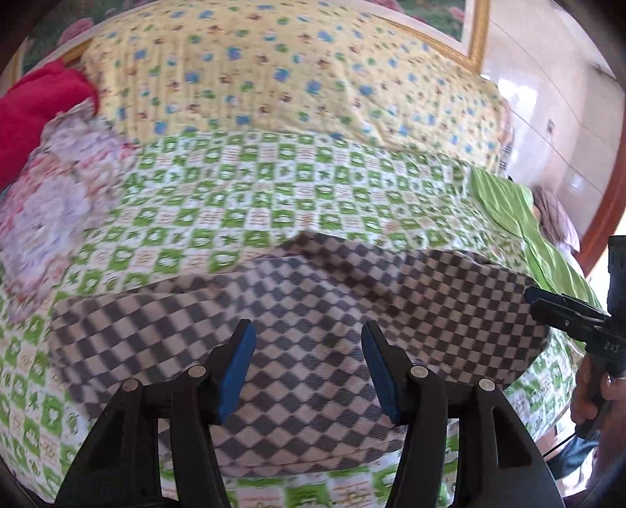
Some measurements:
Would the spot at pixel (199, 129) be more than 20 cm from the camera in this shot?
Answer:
Yes.
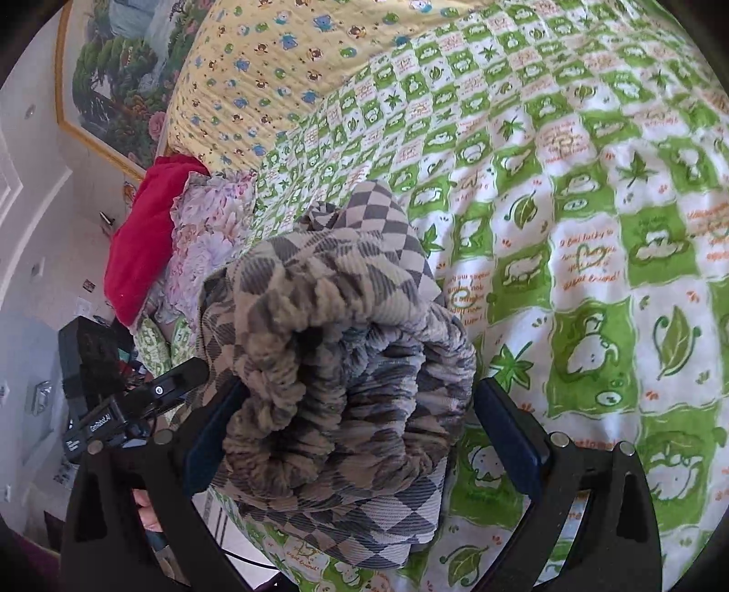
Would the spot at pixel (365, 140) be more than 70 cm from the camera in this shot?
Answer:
No.
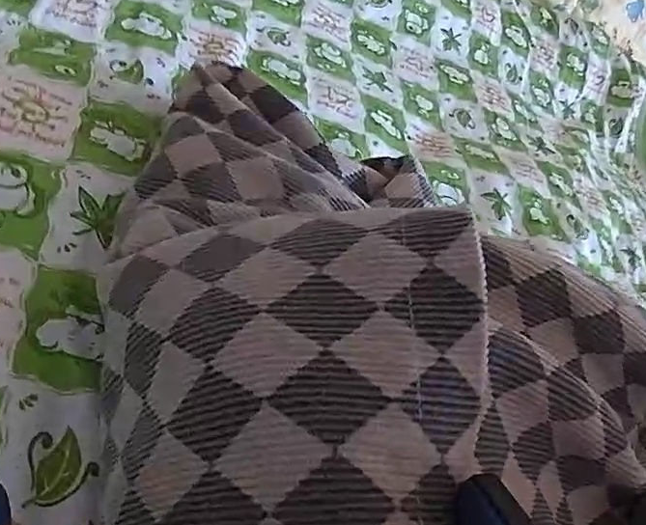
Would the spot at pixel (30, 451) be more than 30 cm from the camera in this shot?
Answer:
No.
